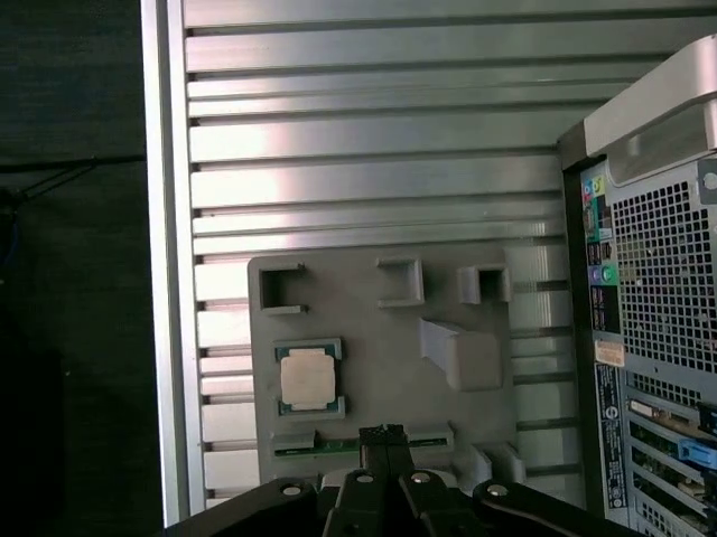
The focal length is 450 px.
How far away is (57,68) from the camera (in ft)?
4.071

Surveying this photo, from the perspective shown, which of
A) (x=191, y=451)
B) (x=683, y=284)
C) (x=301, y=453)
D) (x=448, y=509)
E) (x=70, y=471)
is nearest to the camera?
(x=448, y=509)

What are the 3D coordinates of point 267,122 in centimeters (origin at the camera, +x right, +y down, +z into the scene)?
(-7.7, -13.1, 38.5)

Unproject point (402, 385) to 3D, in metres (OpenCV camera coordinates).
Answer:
(0.039, 0.094, 0.372)

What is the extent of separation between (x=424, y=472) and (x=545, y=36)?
16.07 inches

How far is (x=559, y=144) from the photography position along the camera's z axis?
369mm

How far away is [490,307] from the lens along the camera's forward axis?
377 millimetres

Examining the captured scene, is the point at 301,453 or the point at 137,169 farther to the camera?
the point at 137,169

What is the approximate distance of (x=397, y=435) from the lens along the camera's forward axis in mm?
156

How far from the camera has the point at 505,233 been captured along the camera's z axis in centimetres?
38.5

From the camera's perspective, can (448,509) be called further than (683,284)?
No

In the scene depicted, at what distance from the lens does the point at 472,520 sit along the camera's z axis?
0.088 m

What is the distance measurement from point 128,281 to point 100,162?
31.9 cm

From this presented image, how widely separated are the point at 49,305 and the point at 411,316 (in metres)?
1.216

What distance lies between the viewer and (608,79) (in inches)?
15.37

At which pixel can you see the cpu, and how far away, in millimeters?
[308,377], 355 millimeters

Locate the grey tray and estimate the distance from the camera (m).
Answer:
(381, 358), 0.372 m

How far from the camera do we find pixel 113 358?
1.200m

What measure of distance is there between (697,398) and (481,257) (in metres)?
0.176
